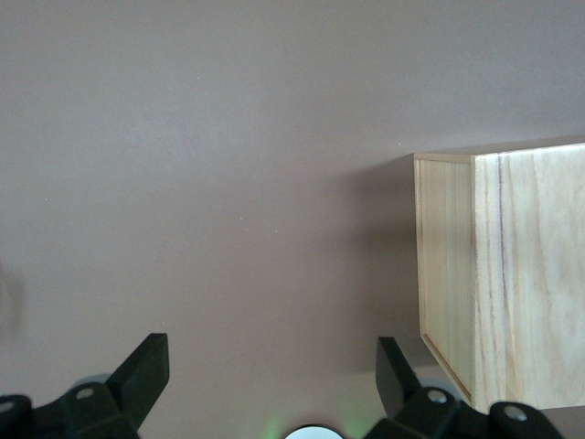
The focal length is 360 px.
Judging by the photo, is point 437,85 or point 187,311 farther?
point 187,311

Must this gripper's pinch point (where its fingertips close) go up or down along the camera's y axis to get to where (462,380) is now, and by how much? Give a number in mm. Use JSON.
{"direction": "down", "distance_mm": 160}

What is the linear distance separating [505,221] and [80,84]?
672 mm

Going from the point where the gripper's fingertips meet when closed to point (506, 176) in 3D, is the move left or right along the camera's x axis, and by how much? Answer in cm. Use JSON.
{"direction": "right", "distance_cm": 25.6}

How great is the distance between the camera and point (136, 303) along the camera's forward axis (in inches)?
26.05

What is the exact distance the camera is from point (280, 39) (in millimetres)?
576

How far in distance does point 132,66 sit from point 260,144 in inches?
9.74

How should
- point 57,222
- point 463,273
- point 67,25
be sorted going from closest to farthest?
point 463,273 → point 67,25 → point 57,222

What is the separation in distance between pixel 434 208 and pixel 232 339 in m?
0.436

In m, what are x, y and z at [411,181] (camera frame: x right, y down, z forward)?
(0.205, -0.074, 0.622)

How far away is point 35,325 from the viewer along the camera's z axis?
0.669m

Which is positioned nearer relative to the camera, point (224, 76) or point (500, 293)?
point (500, 293)

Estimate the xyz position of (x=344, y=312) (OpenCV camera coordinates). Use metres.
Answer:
(0.092, 0.168, 0.668)

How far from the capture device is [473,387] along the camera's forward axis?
0.462m

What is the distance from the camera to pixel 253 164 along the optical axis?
0.615 meters

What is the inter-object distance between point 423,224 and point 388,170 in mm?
112

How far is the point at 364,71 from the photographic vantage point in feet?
1.924

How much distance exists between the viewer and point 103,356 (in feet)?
2.238

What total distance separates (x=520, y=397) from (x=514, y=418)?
0.467 meters

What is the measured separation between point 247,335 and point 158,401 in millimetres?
231

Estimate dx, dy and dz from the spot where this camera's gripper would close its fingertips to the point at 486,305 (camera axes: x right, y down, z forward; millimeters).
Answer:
(246, 39, 270)

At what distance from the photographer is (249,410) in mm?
707

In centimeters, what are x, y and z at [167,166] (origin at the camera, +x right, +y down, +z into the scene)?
(-22.2, -9.8, 61.4)

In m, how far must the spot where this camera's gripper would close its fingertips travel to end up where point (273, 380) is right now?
0.586

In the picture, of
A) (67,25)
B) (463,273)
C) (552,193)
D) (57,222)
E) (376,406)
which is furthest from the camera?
(376,406)

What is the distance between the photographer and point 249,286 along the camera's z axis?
65.7 cm
